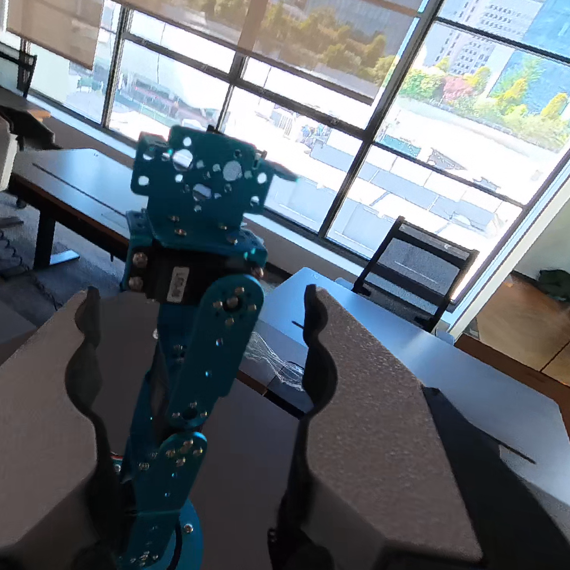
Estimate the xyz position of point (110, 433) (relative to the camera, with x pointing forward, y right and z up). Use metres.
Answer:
(0.409, -0.187, -0.158)

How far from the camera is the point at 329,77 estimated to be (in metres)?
3.470

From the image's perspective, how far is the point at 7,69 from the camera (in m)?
2.607

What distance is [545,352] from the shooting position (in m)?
2.867

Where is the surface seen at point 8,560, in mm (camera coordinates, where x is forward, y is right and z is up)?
(51, -39, -39)

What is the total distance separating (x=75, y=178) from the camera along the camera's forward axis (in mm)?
1983

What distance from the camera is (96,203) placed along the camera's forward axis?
182.9 centimetres

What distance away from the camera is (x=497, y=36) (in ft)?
10.234

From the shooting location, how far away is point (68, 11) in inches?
150.81

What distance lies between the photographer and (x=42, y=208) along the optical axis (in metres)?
1.819

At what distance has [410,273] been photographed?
249.4 centimetres

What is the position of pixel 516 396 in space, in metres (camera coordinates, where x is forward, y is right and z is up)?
(1.903, 0.895, -0.474)
